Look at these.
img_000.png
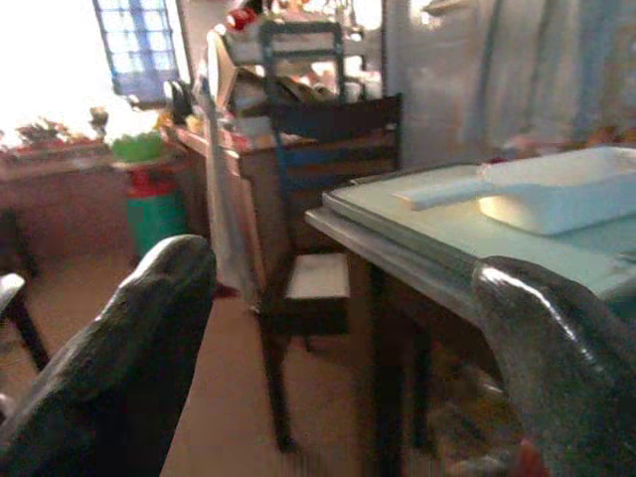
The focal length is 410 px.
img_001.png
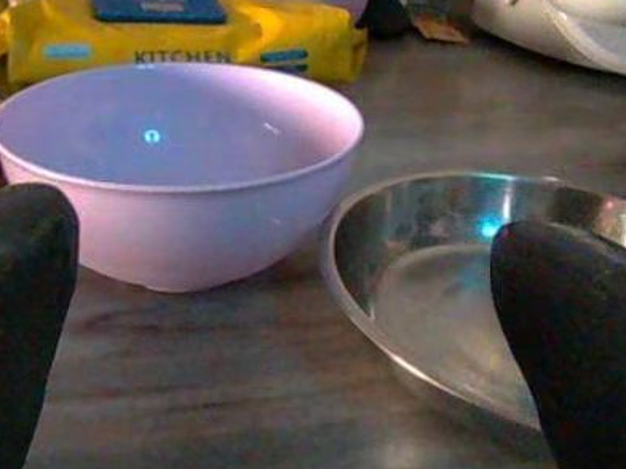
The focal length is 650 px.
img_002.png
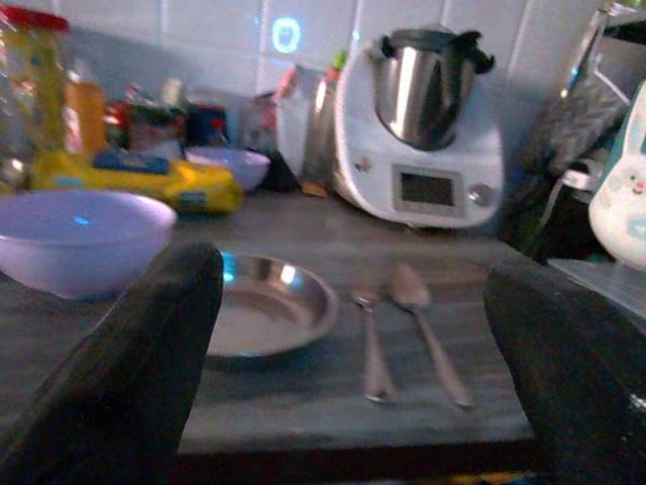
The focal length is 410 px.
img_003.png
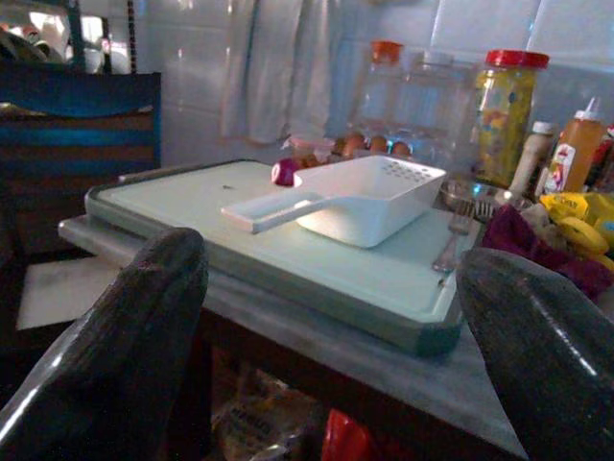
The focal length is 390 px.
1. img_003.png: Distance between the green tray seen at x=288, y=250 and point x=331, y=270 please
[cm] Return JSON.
{"estimate_cm": 4.6}
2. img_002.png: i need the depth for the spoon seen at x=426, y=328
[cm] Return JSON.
{"estimate_cm": 35.6}
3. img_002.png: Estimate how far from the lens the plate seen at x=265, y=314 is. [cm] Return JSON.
{"estimate_cm": 34.4}
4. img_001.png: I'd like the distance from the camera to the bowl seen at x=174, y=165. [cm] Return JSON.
{"estimate_cm": 28.8}
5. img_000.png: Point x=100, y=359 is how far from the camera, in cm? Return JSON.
{"estimate_cm": 6.0}
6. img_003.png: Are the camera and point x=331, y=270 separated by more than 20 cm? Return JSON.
{"estimate": true}
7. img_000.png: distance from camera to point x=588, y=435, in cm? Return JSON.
{"estimate_cm": 6.1}
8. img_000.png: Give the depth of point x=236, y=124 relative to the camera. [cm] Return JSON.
{"estimate_cm": 118.5}
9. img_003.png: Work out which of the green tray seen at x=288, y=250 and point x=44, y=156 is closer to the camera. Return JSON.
{"estimate": "green tray seen at x=288, y=250"}
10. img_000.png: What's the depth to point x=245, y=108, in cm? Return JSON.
{"estimate_cm": 117.6}
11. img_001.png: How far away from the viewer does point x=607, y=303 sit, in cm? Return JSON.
{"estimate_cm": 7.9}
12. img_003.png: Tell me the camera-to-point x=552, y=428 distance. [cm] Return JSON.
{"estimate_cm": 6.6}
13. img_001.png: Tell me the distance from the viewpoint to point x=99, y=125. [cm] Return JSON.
{"estimate_cm": 27.7}
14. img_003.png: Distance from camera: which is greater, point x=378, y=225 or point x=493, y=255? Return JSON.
{"estimate": "point x=378, y=225"}
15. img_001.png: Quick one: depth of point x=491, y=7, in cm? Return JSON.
{"estimate_cm": 63.0}
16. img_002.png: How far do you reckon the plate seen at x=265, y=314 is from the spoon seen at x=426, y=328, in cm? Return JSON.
{"estimate_cm": 13.9}
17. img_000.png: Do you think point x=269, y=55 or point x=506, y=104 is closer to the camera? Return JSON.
{"estimate": "point x=506, y=104"}
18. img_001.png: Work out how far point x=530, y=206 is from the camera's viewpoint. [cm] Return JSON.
{"estimate_cm": 29.0}
